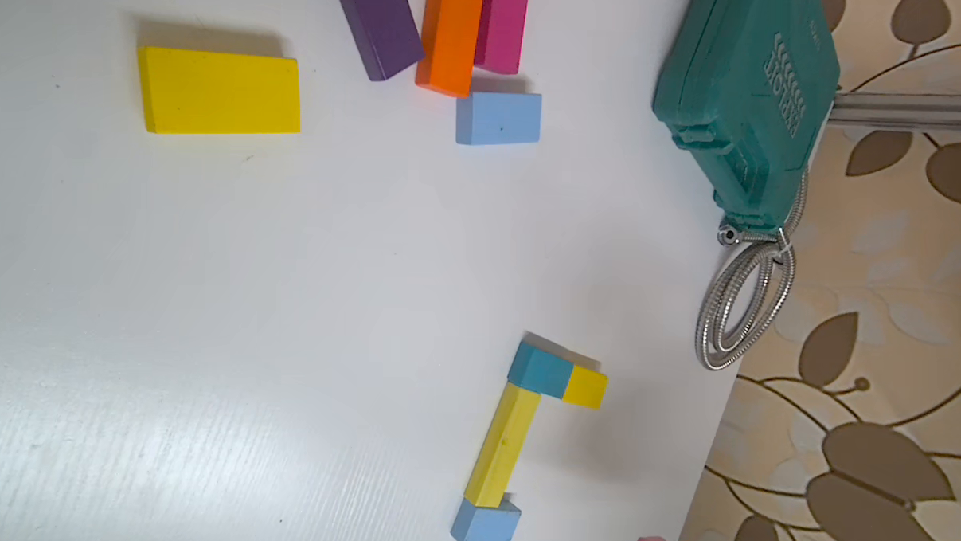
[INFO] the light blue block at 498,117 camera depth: 31.6cm
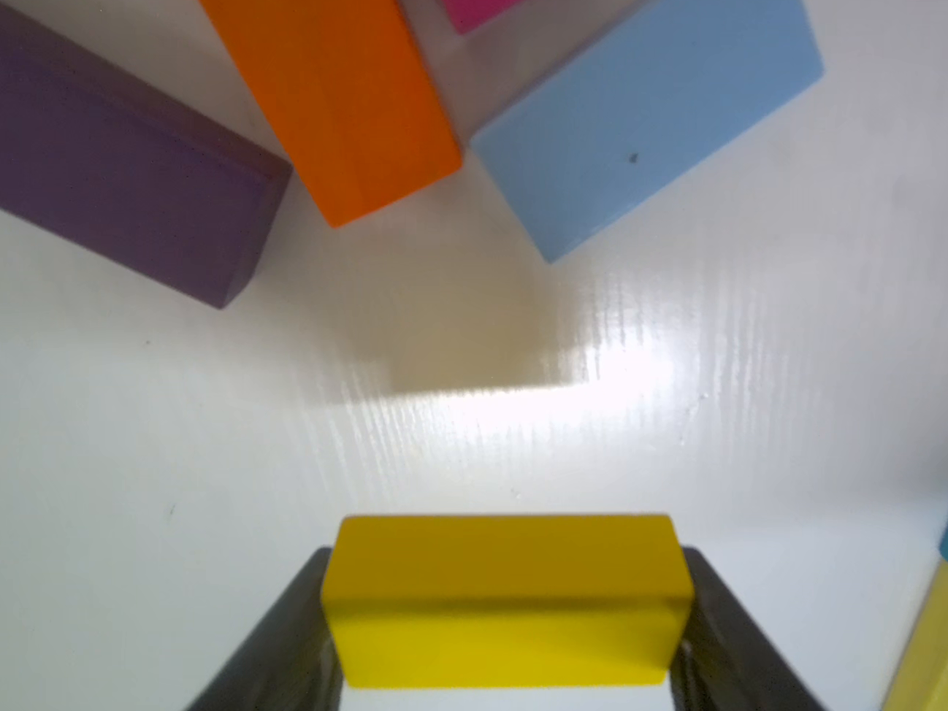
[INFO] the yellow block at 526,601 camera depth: 7.6cm
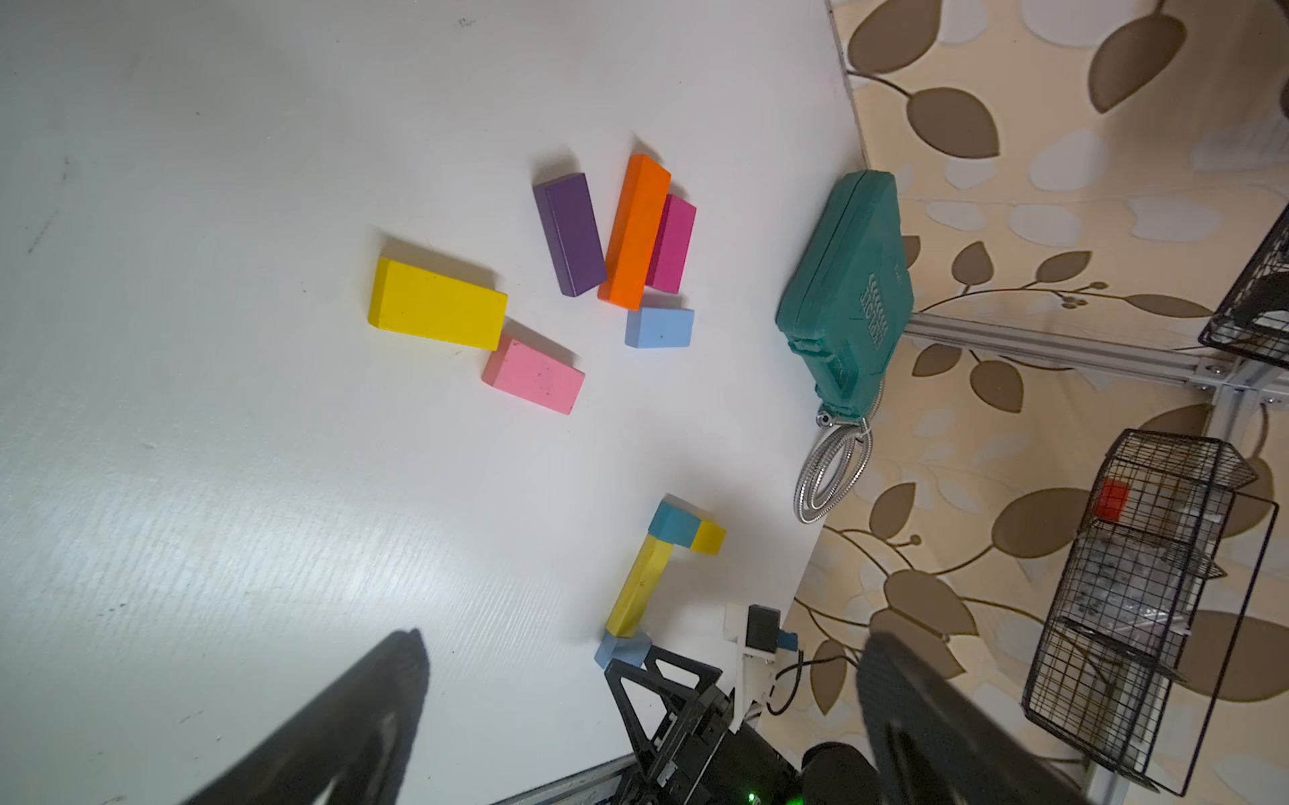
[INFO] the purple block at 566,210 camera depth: 25.5cm
